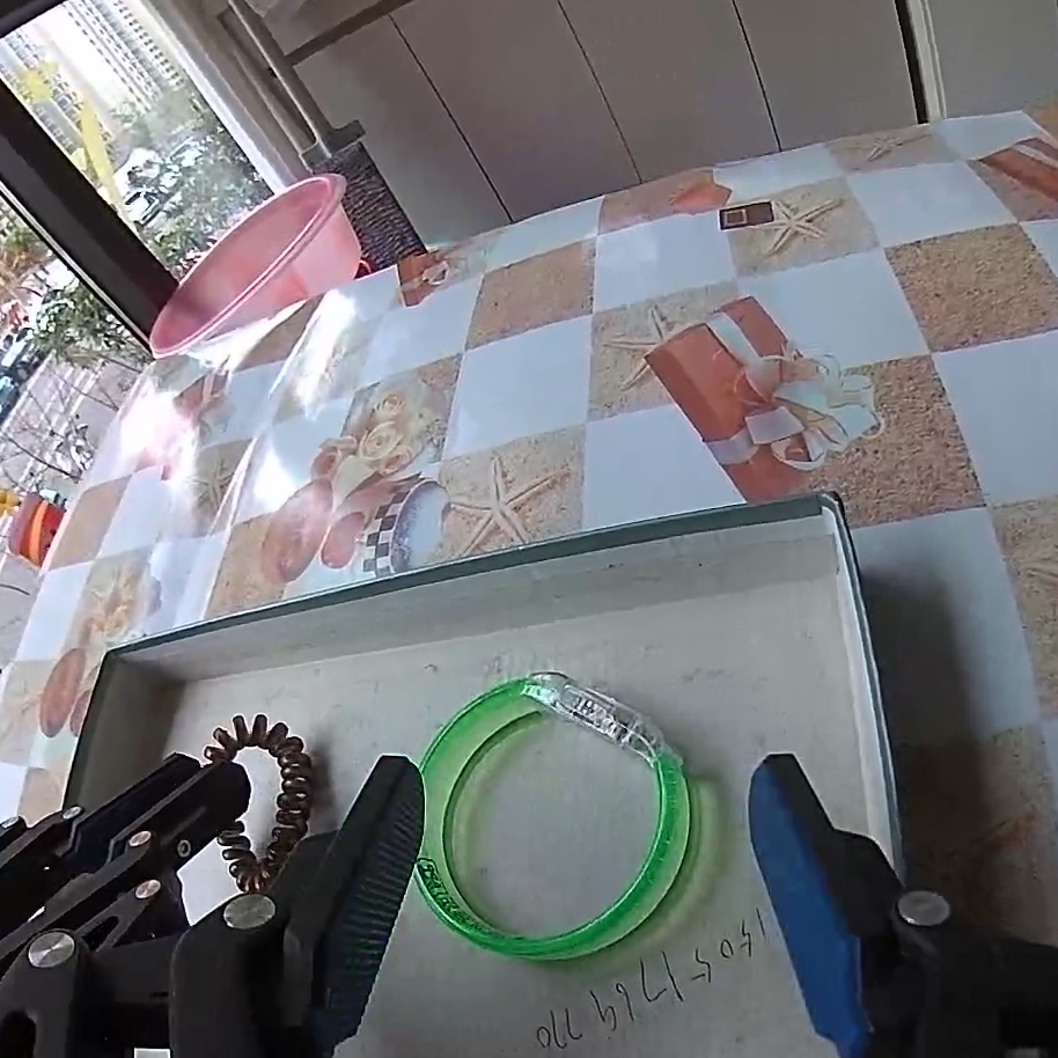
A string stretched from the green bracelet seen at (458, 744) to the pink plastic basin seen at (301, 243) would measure 84.5 cm.
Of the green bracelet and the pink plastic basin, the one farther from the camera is the pink plastic basin.
